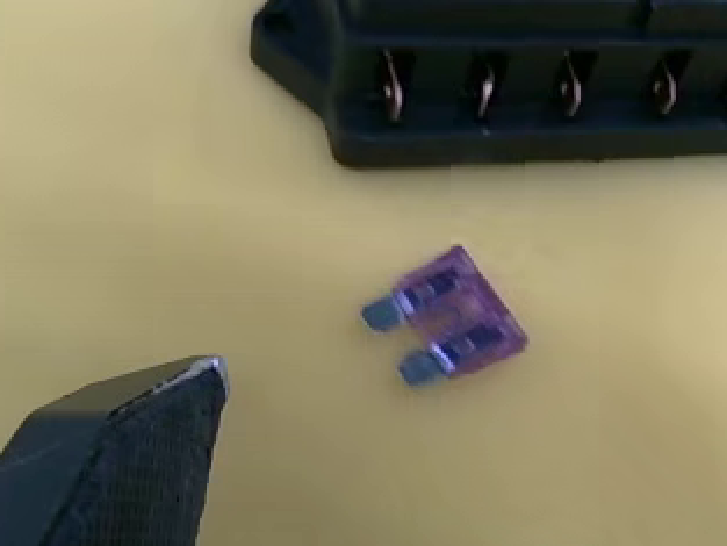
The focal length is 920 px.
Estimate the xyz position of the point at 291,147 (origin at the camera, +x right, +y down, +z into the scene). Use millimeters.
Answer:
(-12, -20, 152)

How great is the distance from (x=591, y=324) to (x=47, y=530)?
93mm

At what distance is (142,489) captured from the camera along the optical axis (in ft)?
0.260

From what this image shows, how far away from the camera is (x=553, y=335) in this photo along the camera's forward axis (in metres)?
0.136

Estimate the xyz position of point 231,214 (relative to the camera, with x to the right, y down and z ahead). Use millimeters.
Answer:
(-20, -9, 143)

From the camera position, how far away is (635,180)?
159 millimetres

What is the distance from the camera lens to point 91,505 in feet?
0.228

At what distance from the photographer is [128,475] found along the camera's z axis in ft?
0.252

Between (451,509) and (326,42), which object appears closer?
(451,509)

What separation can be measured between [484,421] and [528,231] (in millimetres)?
37

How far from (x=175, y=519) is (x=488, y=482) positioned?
0.047 metres

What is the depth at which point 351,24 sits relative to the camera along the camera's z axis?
0.452 ft

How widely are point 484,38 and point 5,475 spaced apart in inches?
3.82

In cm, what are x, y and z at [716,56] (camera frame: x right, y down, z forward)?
(5.9, -3.7, 15.1)

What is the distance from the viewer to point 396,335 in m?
0.132

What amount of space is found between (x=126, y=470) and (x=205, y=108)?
0.090 m

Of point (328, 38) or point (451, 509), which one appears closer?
point (451, 509)

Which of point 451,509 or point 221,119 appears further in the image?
point 221,119

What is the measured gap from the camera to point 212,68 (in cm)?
16.0

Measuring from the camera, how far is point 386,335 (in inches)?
5.20
